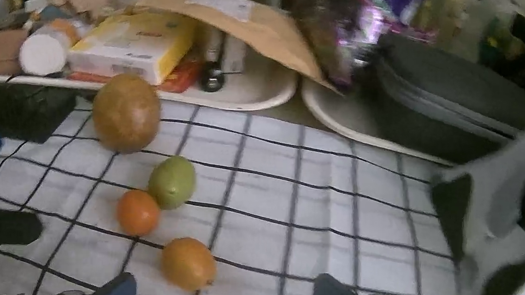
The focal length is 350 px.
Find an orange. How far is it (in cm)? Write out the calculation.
Location: (138, 212)
Endpoints: (138, 190), (138, 235)
Apparent span = 235 − 190 = 45 px
Actual span ≈ 2.8 cm
Distance = focal length × actual span ÷ apparent span = 350 × 2.8 ÷ 45 = 21.8 cm
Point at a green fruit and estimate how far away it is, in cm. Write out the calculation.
Location: (172, 183)
Endpoints: (154, 198), (193, 166)
Apparent span = √((193 − 154)² + (198 − 166)²) = 50 px
Actual span ≈ 3.3 cm
Distance = focal length × actual span ÷ apparent span = 350 × 3.3 ÷ 50 = 23.1 cm
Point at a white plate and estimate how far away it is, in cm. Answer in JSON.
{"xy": [267, 85], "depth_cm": 32.5}
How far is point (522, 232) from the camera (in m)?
0.169
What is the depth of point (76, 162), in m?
0.251
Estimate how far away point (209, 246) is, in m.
0.211
